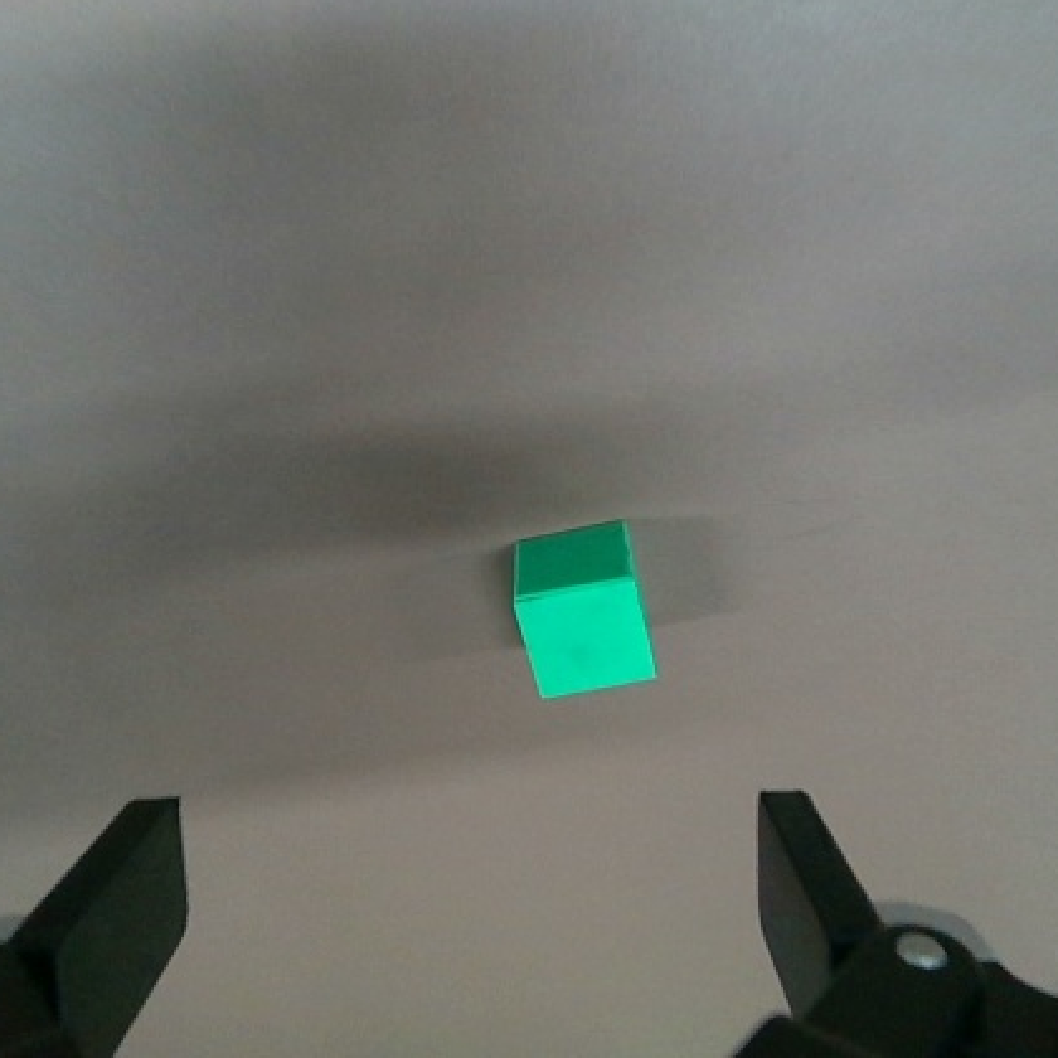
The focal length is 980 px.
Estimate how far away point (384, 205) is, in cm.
26.3
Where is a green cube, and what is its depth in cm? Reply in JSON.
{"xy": [578, 598], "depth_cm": 27.7}
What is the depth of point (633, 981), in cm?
39.4
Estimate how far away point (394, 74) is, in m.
0.249
